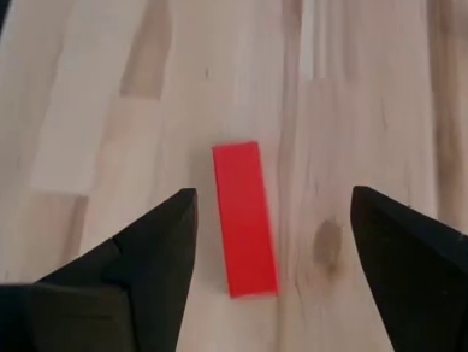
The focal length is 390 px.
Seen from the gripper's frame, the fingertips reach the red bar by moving 0.009 meters to the left, 0.071 meters down and 0.104 meters forward.
